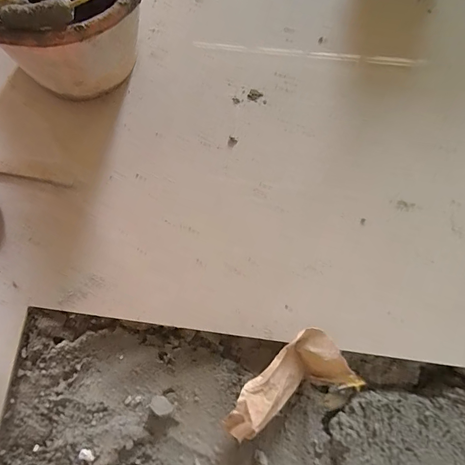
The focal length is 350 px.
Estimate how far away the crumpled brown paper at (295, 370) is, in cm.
44.5
